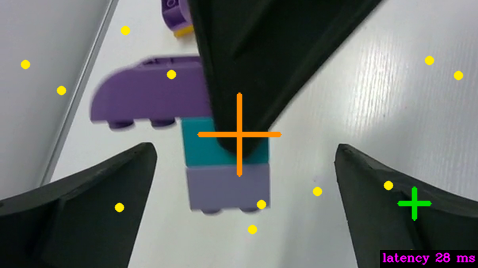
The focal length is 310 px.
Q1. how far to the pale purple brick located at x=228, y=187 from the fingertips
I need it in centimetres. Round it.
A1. 3 cm.

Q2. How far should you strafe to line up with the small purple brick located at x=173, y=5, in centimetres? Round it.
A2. Left 11 cm.

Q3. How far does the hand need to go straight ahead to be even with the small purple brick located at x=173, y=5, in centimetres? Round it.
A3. 32 cm.

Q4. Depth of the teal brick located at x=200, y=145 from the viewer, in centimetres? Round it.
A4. 11 cm.

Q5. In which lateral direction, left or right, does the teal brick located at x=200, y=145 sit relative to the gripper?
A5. Left.

